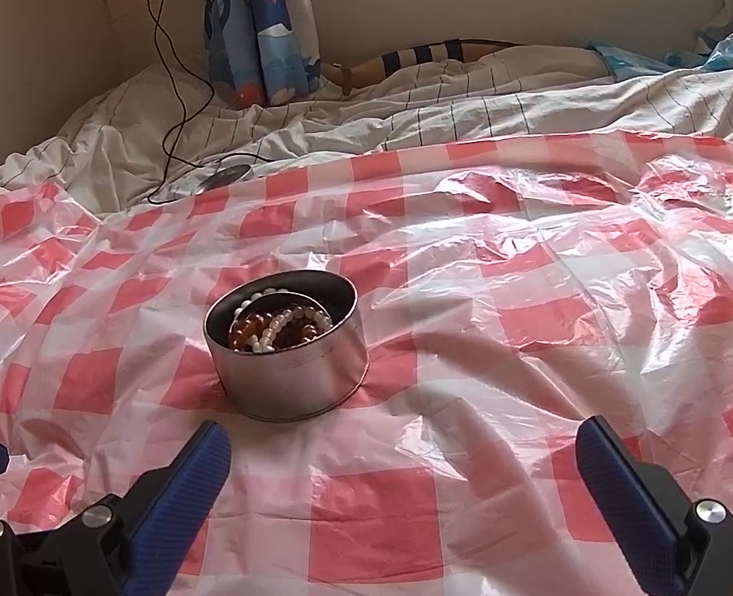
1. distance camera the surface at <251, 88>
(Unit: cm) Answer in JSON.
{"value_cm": 81}
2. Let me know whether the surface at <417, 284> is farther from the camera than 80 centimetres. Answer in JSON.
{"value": false}
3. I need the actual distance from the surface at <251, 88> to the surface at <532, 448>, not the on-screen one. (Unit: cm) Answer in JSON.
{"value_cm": 87}
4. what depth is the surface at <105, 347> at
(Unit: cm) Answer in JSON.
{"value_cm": 30}
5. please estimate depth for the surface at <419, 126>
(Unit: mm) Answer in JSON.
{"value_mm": 643}
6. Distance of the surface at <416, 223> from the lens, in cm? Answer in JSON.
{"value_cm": 40}
